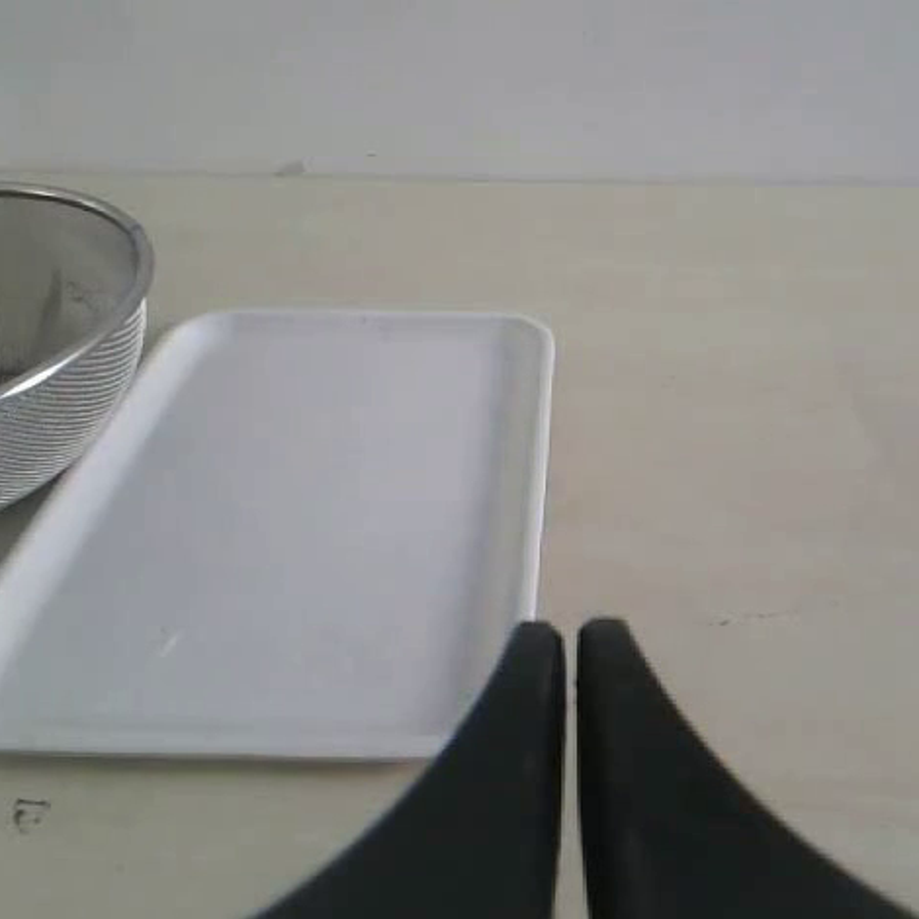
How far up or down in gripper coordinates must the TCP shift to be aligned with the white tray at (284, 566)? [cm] 10.3 centimeters down
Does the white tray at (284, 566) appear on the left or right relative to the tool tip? left
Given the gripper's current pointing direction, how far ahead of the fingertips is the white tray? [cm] 22.0 centimeters
